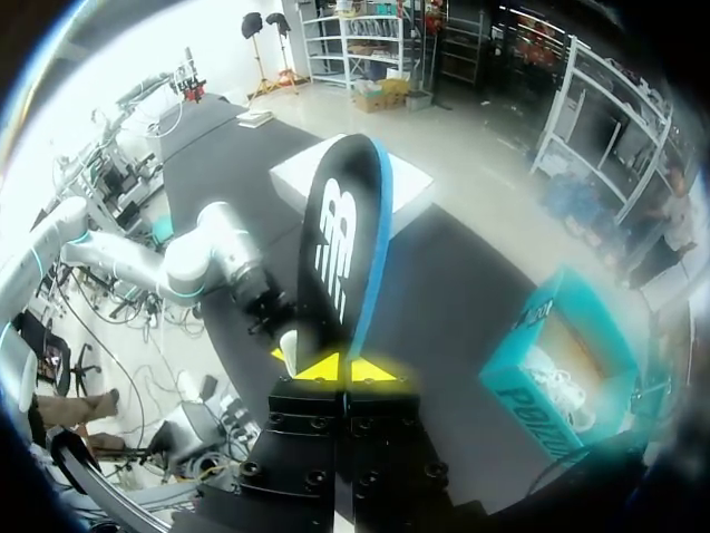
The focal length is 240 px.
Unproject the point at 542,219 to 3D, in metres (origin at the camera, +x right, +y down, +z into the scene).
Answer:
(1.722, -0.439, 1.625)

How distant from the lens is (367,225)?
0.331 feet

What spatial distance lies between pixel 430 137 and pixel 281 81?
350.6 centimetres

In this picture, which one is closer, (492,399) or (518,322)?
(492,399)

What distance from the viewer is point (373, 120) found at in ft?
8.302

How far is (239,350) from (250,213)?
0.421m

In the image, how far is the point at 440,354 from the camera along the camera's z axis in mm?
438

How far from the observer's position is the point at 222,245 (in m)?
0.431

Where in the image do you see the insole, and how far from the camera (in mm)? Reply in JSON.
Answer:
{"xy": [338, 243], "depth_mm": 128}

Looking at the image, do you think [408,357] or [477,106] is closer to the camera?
[408,357]

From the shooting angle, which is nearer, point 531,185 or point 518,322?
point 518,322

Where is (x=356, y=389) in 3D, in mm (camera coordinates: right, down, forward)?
(1, 46, 80)

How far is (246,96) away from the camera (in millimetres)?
3306

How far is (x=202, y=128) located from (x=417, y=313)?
1.790m

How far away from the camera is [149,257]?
0.392m

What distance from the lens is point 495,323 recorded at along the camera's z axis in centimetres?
45.8

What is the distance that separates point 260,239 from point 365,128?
2411 millimetres

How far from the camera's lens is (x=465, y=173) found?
1.936m
